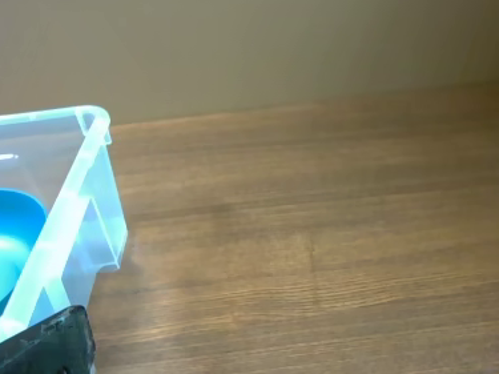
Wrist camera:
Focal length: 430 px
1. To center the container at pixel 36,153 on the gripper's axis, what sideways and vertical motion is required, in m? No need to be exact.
Left by 0.27 metres, down by 0.09 metres
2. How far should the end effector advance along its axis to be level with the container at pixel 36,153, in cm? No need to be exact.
31 centimetres
